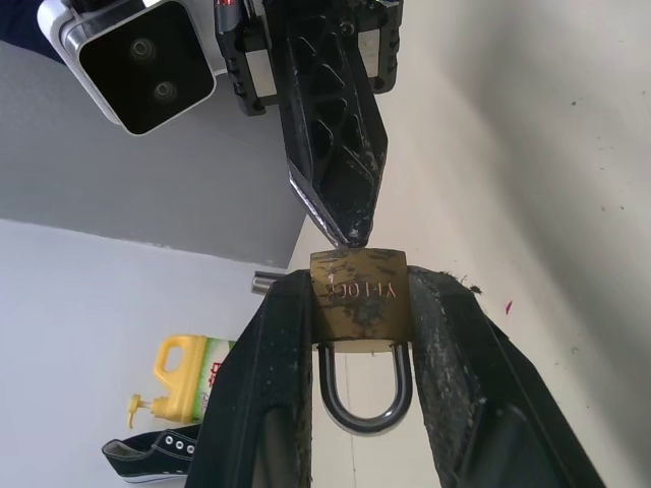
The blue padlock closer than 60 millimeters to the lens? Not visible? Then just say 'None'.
None
Point to a brass padlock, then give the depth in mm. Not visible? Then just say 'None'.
(358, 297), 93 millimeters
